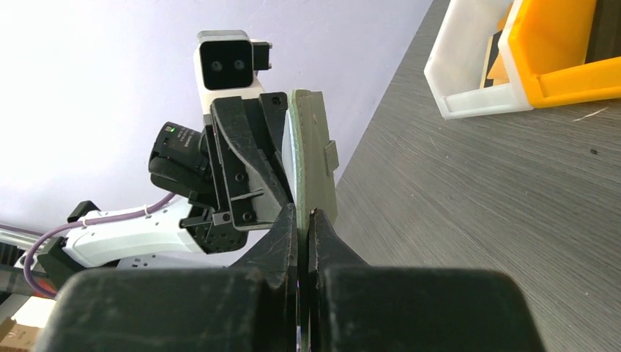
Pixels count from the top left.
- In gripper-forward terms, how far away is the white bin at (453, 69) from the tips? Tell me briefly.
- 0.26 m forward.
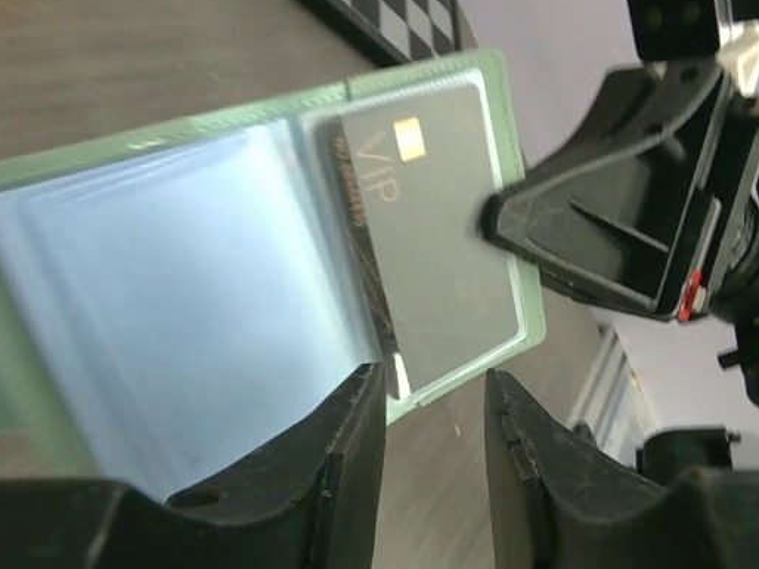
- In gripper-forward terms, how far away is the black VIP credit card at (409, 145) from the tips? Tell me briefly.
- 0.07 m forward.
